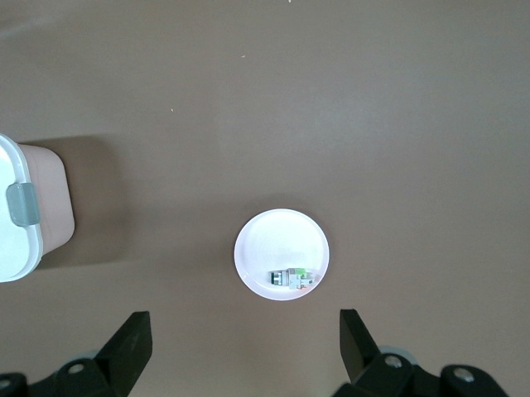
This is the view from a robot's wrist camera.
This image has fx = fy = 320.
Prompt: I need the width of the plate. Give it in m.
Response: 0.181

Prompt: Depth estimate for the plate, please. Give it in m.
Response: 0.631

